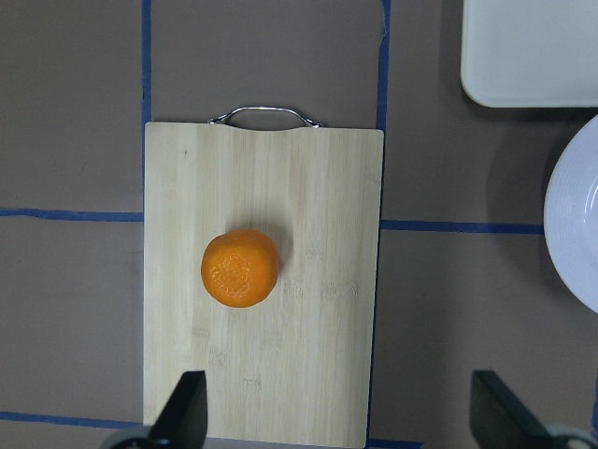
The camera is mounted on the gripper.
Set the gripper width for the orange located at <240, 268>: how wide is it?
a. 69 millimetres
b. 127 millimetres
a. 69 millimetres

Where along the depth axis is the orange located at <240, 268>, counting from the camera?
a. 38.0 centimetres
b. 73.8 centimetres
a. 38.0 centimetres

